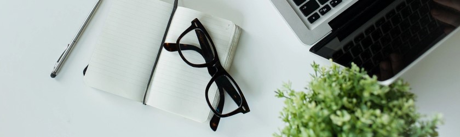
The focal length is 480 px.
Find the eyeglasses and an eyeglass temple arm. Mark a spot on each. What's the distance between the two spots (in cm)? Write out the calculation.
Eyeglasses: at (213, 69), depth ≈ 63.6 cm
Eyeglass temple arm: at (182, 47), depth ≈ 63.6 cm
Offset across the image ≈ 5.0 cm
Depth offset = 63.6 − 63.6 = 0.0 cm
Straight-line distance = √(offset across the image² + depth offset²) = √(5.0² + 0.0²) = 5.0 cm
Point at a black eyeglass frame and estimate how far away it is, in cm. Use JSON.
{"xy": [212, 64], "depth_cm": 62.8}
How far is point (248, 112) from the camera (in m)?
0.64
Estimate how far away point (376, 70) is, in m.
0.58
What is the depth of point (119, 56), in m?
0.65
